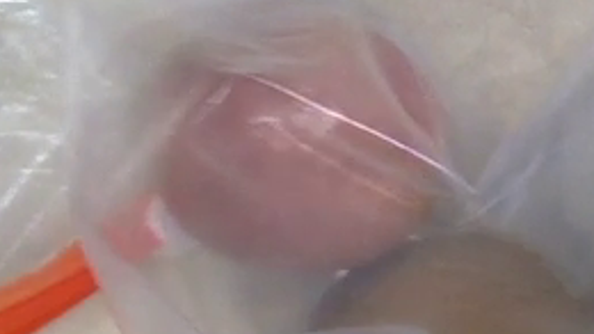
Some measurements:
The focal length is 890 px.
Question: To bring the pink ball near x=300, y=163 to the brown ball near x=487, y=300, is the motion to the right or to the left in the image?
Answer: right

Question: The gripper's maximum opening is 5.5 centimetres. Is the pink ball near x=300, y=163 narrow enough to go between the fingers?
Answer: no

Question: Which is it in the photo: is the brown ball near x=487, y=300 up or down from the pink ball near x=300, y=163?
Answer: down

